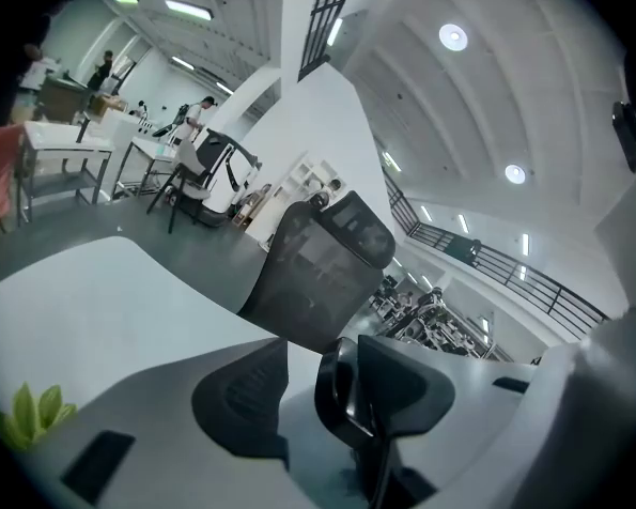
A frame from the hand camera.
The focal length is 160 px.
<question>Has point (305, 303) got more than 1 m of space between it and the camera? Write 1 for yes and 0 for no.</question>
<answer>0</answer>
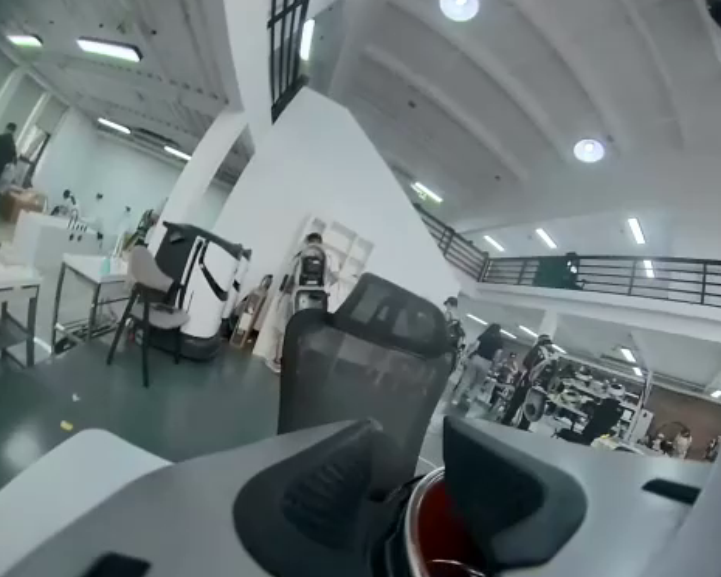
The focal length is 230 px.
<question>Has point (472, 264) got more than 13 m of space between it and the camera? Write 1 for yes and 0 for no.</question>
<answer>0</answer>
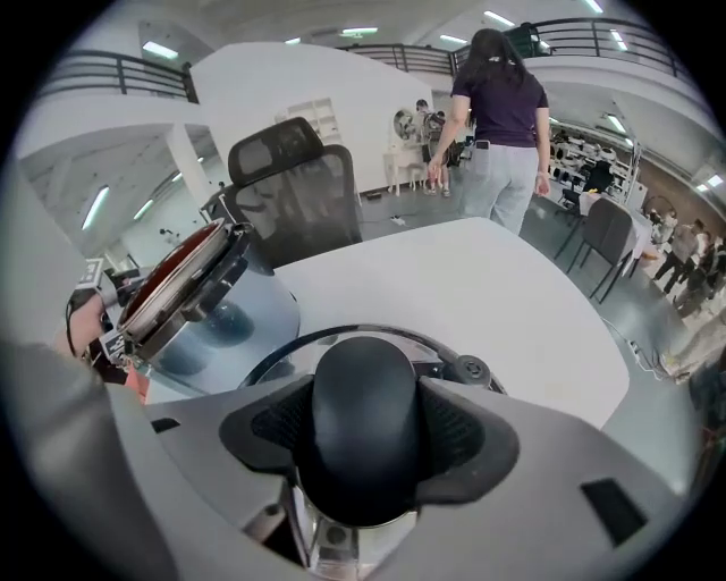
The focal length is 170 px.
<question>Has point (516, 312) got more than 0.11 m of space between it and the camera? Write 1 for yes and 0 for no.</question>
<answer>1</answer>
